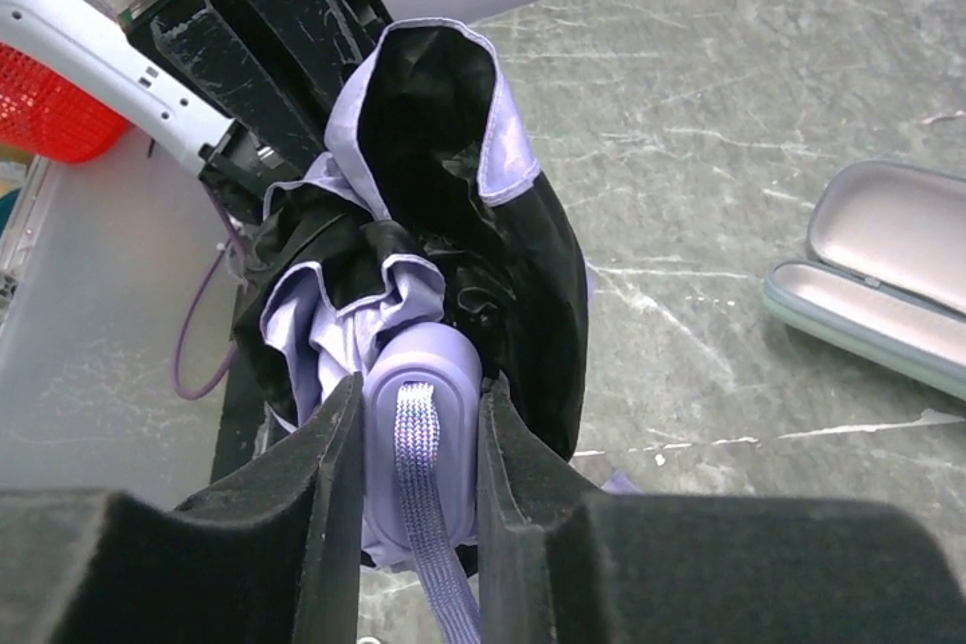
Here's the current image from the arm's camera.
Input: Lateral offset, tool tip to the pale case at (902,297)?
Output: 307mm to the right
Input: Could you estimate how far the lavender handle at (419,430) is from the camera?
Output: about 122mm
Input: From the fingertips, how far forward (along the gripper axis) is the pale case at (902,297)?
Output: about 178mm
